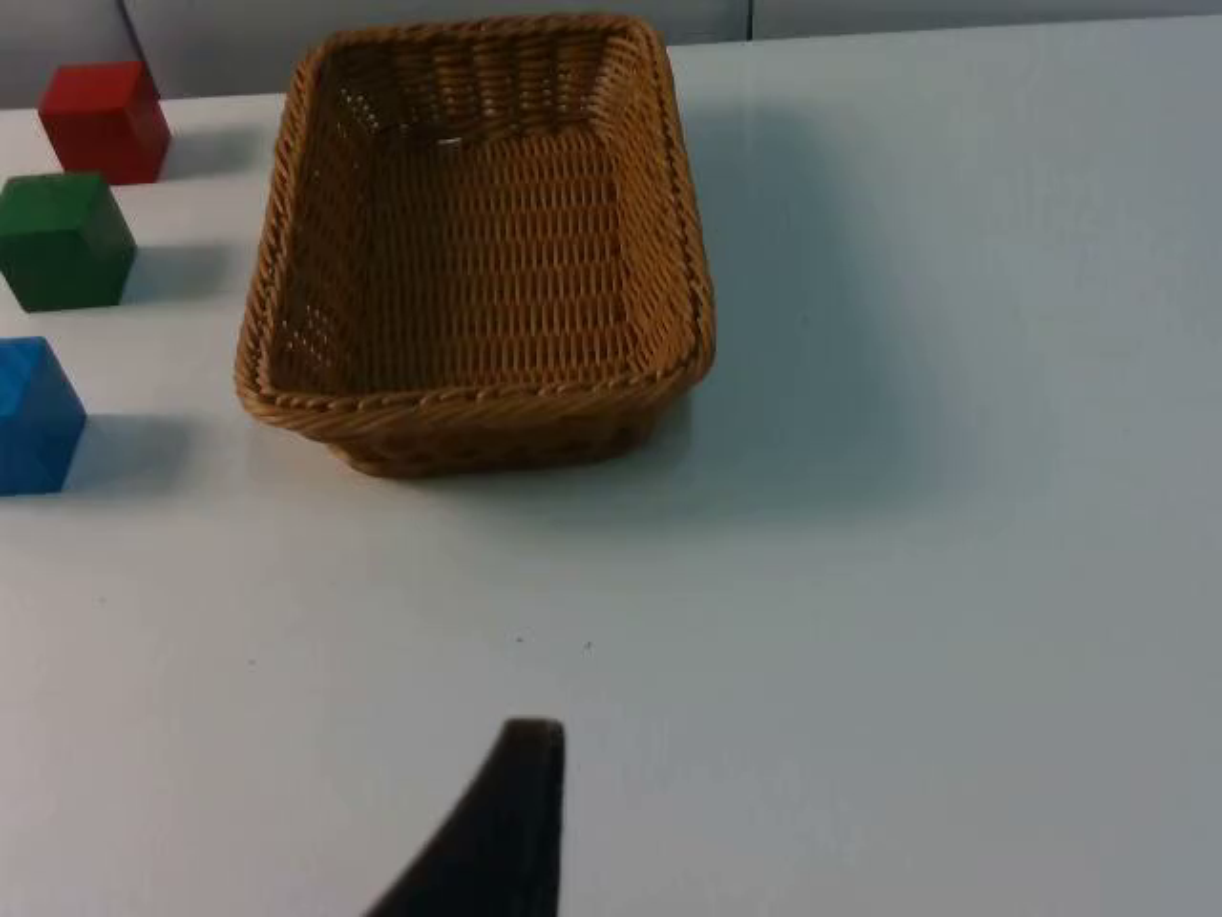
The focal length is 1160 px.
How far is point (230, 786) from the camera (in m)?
0.42
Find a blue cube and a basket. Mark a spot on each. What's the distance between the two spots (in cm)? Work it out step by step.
Blue cube: pixel (41, 405), depth ≈ 50.7 cm
Basket: pixel (482, 291), depth ≈ 58.2 cm
Offset in the image plane ≈ 19.2 cm
Depth offset = 58.2 − 50.7 = 7.5 cm
Total distance = √(offset in the image plane² + depth offset²) = √(19.2² + 7.5²) = 20.6 cm
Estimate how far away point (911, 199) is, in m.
0.62
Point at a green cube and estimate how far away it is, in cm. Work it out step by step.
Pixel: (65, 237)
Opposite edges: (67, 174), (67, 308)
Span in pixels = 308 − 174 = 134 px
Real span ≈ 6.6 cm
Distance = focal length × real span ÷ span in pixels = 1160 × 6.6 ÷ 134 = 57.1 cm
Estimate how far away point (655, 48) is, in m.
0.60
